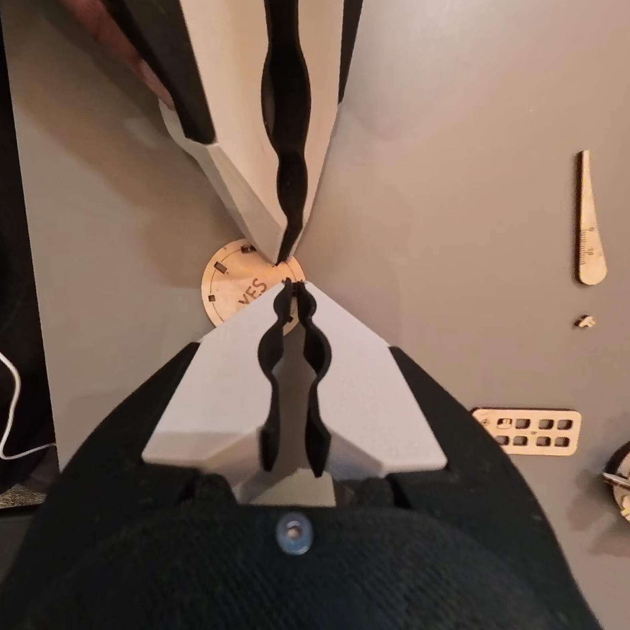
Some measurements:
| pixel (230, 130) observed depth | 92 mm. |
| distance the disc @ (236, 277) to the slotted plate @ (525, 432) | 168 mm. |
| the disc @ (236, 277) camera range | 156 mm. |
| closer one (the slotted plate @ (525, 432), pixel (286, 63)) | Pixel (286, 63). |
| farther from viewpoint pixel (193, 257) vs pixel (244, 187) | Pixel (193, 257). |
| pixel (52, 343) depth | 163 mm. |
